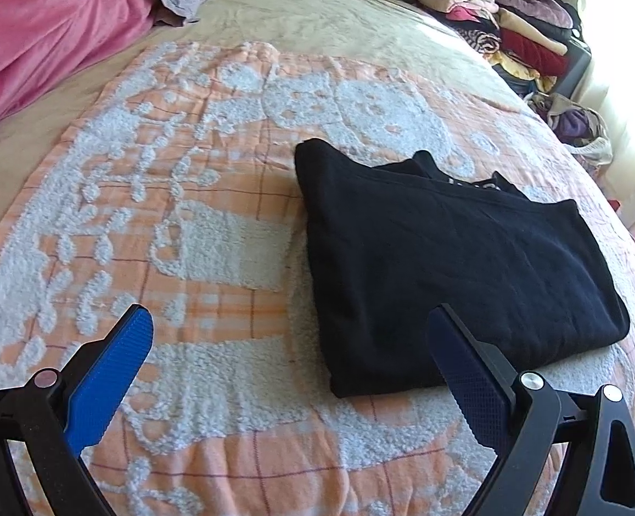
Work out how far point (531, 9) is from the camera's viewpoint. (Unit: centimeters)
117.9 centimeters

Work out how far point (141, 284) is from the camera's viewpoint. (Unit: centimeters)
21.7 centimeters

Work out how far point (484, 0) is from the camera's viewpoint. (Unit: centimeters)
119.2 centimeters

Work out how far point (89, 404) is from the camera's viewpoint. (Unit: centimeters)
6.4 centimeters

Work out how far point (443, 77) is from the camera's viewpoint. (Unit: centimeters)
68.6 centimeters

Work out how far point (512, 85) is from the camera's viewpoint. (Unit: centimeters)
141.6 centimeters

